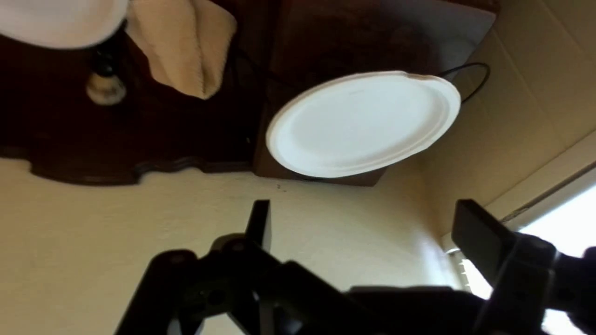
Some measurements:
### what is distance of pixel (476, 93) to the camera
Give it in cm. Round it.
I'd say 60 cm.

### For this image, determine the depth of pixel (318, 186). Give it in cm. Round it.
Roughly 68 cm.

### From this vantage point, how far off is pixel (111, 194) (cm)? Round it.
Its depth is about 58 cm.

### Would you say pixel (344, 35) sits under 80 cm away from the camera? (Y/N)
Y

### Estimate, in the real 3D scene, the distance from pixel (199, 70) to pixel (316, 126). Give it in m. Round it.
It's about 0.20 m.

